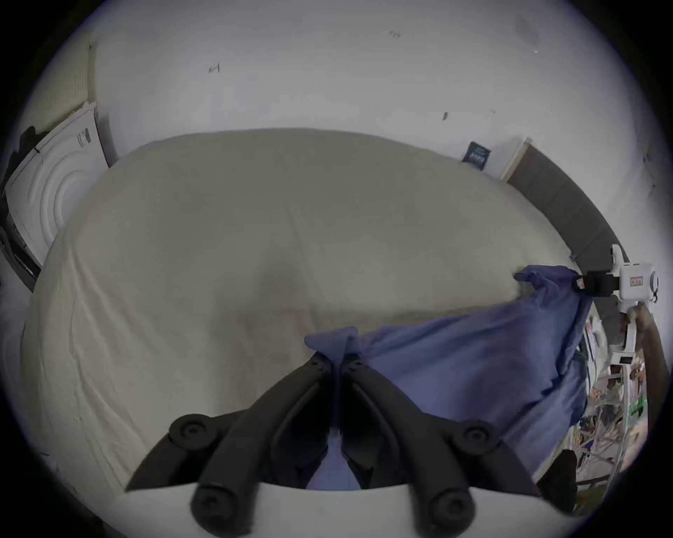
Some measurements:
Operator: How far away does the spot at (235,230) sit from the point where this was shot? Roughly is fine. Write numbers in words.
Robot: two hundred sixty-three millimetres
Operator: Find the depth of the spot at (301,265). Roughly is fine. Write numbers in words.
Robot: two hundred forty-eight millimetres
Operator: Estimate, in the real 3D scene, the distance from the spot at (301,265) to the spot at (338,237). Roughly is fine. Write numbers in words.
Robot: seventy-three millimetres
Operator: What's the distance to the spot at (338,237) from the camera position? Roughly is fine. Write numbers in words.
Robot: two hundred eighty-seven millimetres
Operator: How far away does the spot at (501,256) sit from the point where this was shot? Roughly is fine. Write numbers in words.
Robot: three hundred fifty millimetres
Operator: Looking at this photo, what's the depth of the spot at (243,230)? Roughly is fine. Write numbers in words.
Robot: two hundred sixty-six millimetres
